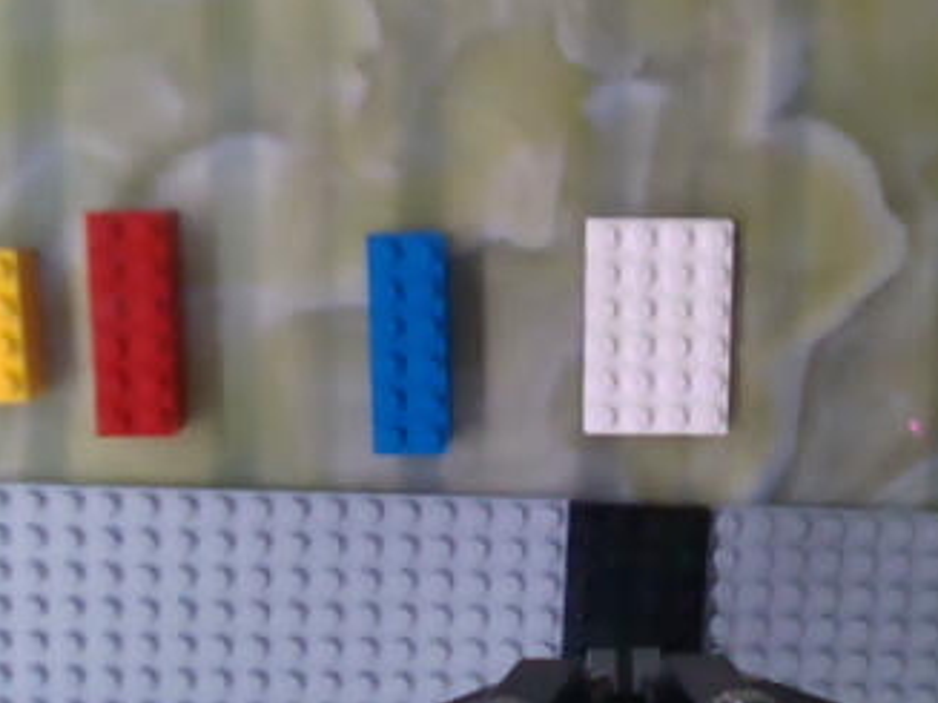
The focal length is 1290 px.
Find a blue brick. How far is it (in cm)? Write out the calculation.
Location: (411, 337)
Opposite edges: (406, 233), (412, 454)
Apparent size = √((412 - 406)² + (454 - 233)²) = 221 px
True size ≈ 4.4 cm
Depth = focal length × true size / apparent size = 1290 × 4.4 / 221 = 25.7 cm
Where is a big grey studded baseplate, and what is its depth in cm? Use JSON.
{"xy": [1, 641], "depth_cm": 26.4}
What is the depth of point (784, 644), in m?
0.27
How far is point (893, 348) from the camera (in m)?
0.27
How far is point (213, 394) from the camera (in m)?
0.26
